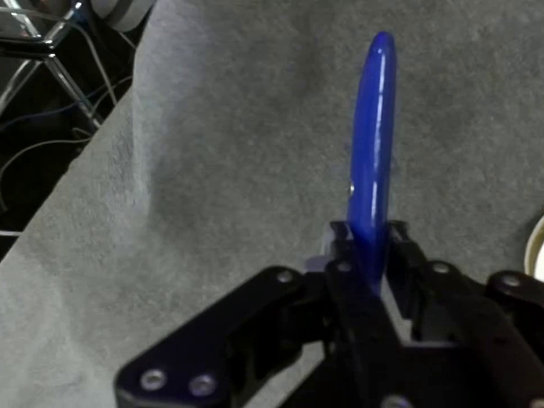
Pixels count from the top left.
Input: What's the camera's distance to the spot at pixel column 205, row 335?
Output: approximately 9.6 centimetres
Input: Estimate how far from the lens the spot at pixel column 310, row 171 is.
Output: approximately 28.0 centimetres
Input: What's the distance from my viewpoint to the spot at pixel column 60, row 226?
Output: approximately 36.6 centimetres
Input: Tell me how far it is between the spot at pixel column 178, row 311 and the spot at pixel column 205, row 335.
Output: approximately 26.8 centimetres
